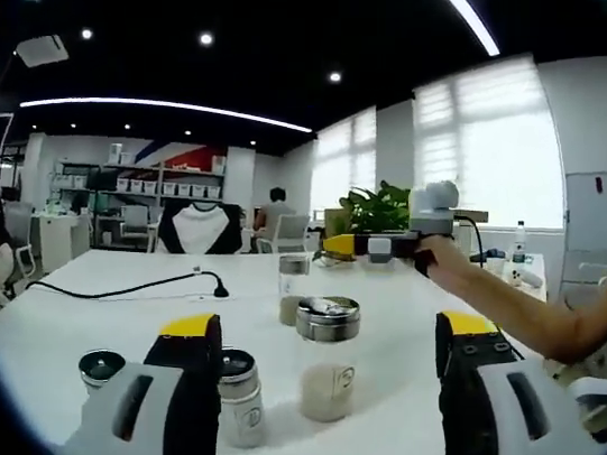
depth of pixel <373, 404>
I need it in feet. Close to 0.6 ft.
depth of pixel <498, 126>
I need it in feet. Close to 5.1 ft.
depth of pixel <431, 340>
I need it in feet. Close to 1.1 ft.
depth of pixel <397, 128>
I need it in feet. Close to 8.8 ft.
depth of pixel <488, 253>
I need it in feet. Close to 3.0 ft.
